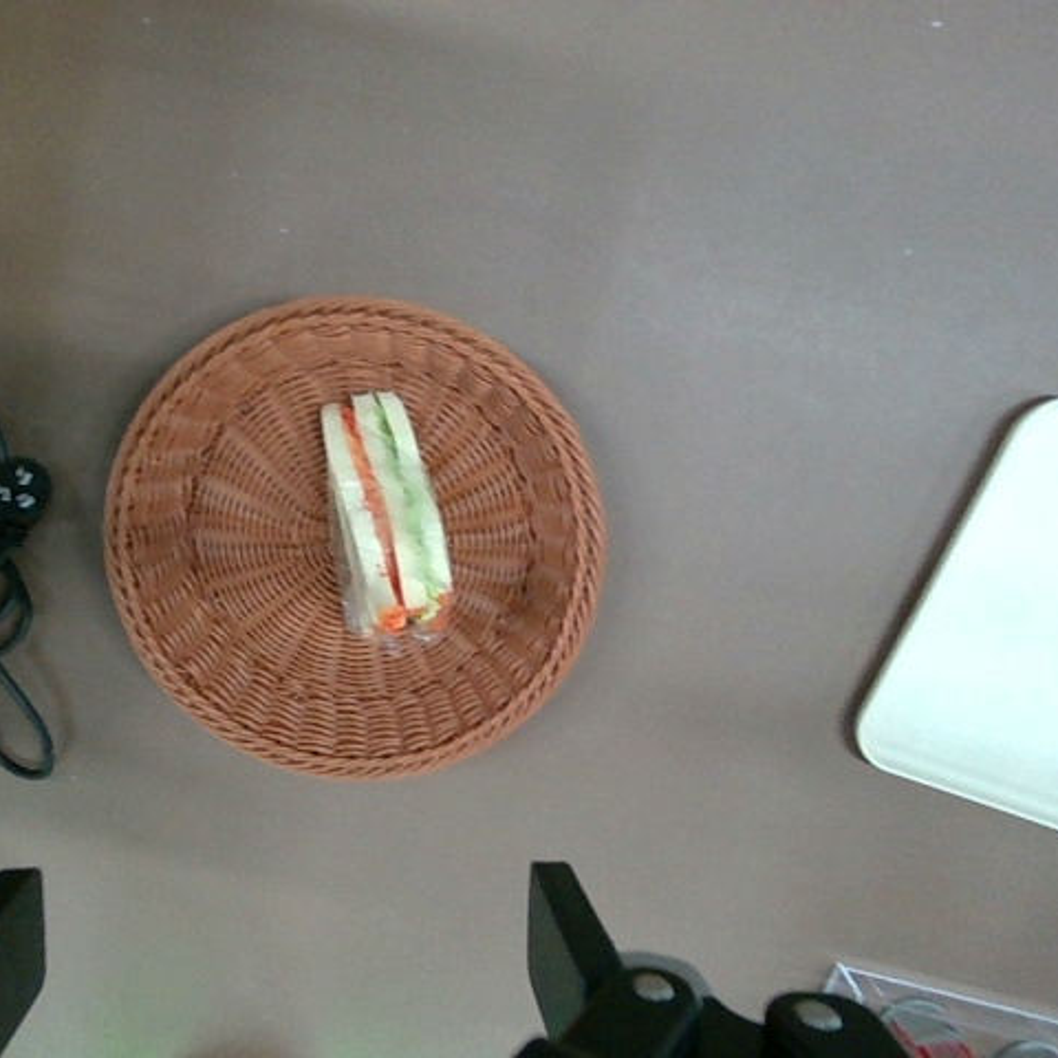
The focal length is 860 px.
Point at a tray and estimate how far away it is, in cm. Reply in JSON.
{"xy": [1008, 616], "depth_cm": 56.0}
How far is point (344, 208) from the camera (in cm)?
51.1
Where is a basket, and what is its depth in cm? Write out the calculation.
Position in the image: (206, 563)
Endpoints: (104, 537), (602, 537)
Size in pixels = 602 - 104 = 498 px
Real size ≈ 29.5 cm
Distance from the camera = focal length · real size / size in pixels = 860 · 29.5 / 498 = 50.9 cm
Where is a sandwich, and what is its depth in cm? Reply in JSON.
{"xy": [389, 543], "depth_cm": 45.5}
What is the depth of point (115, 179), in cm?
51.1
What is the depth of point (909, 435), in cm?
53.5
